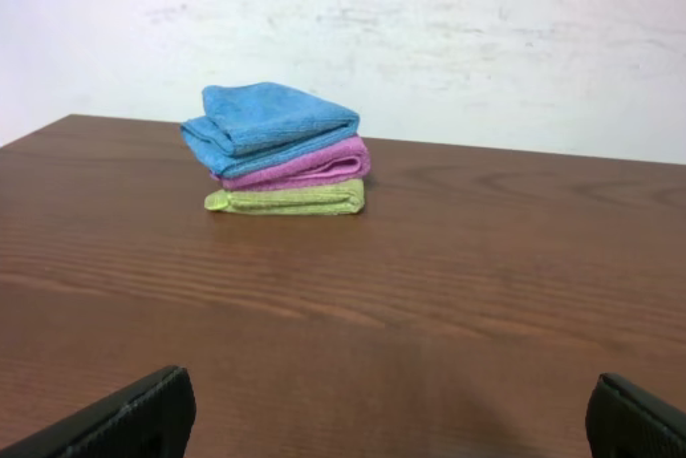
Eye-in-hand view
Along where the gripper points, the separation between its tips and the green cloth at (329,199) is 33 cm.
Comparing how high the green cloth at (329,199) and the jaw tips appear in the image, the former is higher.
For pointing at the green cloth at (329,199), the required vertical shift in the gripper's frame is down.
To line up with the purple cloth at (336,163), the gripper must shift left.
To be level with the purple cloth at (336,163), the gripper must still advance 37 cm.
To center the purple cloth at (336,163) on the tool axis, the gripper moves 5 cm left and 5 cm down.
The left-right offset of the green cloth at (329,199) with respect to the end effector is 6 cm left.
